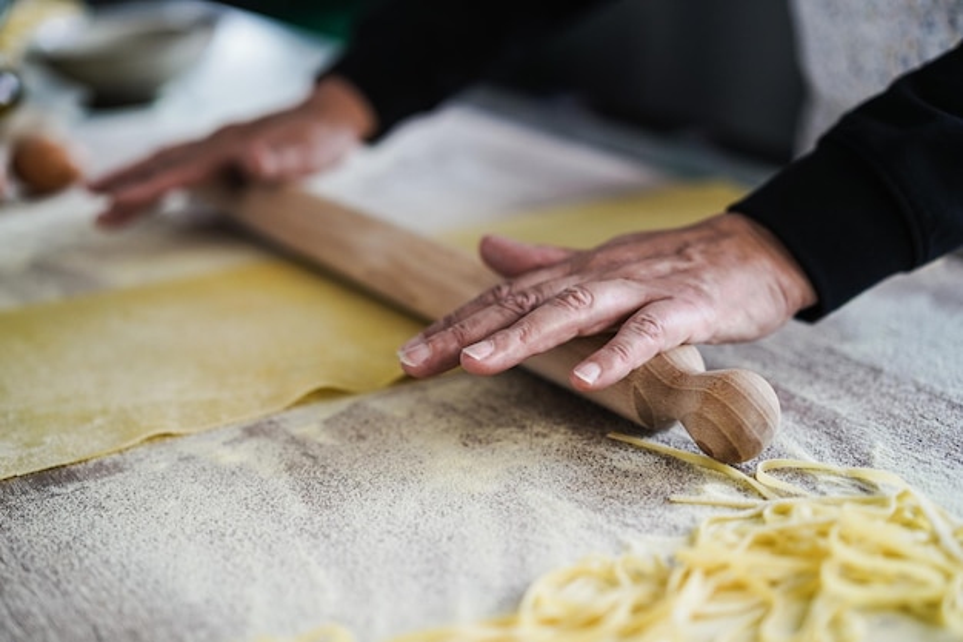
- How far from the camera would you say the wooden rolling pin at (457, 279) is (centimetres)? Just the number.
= 86.9
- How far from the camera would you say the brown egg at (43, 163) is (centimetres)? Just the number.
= 114.2
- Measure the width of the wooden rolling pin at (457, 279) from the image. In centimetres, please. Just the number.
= 4.9
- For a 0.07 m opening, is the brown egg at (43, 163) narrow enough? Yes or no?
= Yes.
